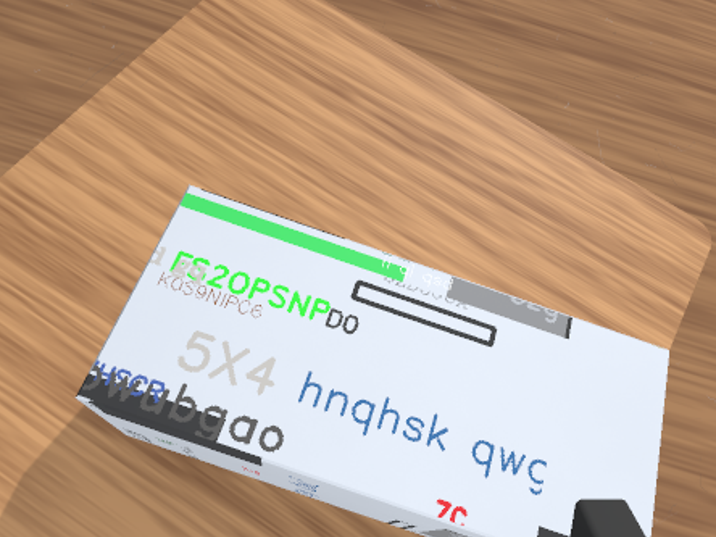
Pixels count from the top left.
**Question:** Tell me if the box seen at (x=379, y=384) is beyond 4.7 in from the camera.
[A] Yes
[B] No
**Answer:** [A] Yes

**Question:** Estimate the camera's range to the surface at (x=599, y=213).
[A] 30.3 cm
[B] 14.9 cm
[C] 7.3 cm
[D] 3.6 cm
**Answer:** [A] 30.3 cm

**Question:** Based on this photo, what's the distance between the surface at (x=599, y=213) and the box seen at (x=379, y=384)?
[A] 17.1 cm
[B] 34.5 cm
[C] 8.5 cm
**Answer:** [A] 17.1 cm

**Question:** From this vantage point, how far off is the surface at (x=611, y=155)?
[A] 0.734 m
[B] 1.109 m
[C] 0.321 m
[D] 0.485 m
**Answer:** [C] 0.321 m

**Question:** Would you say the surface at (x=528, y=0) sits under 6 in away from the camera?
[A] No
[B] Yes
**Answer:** [A] No

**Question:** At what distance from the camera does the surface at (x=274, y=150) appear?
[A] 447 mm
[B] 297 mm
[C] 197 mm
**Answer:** [B] 297 mm

